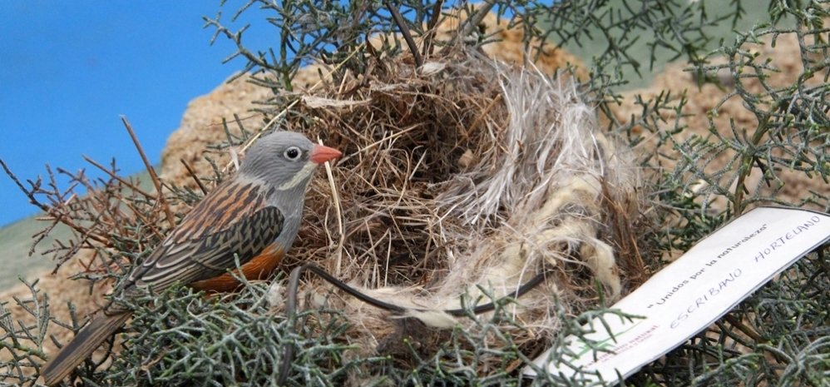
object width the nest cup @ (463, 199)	0.113 m
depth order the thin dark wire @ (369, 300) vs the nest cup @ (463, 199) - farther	the nest cup
